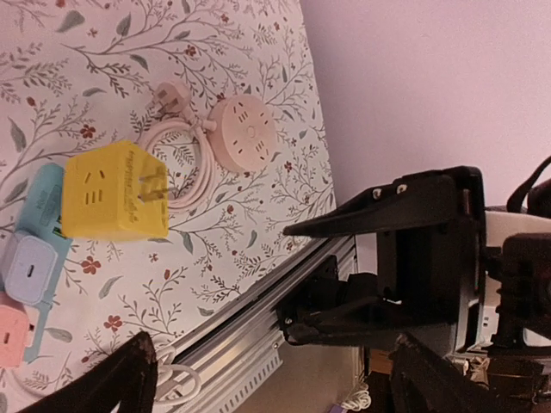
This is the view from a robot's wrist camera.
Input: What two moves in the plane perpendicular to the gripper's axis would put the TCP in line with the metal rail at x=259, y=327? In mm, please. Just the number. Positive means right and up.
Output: -22, -260
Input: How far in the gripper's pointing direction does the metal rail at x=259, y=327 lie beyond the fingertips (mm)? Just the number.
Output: 236
